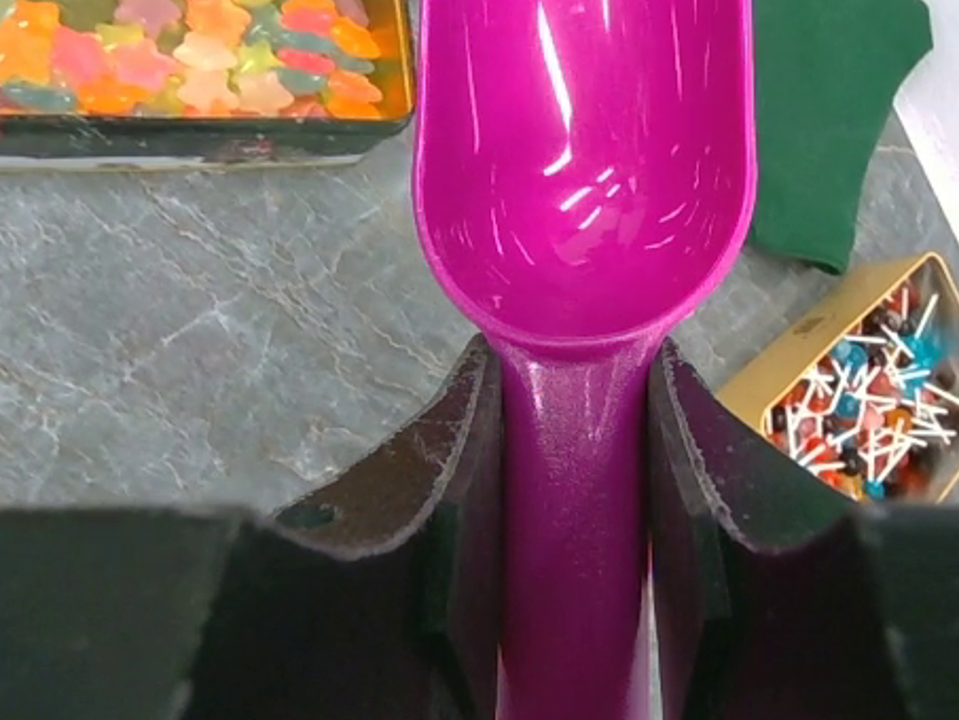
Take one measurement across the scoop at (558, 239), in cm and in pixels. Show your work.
Actual size ≈ 4.8 cm
Edges: (422, 239), (742, 239)
Size in pixels = 742 - 422 = 320 px
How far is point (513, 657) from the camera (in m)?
0.12
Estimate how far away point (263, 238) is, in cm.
32.5
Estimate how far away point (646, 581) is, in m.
0.13
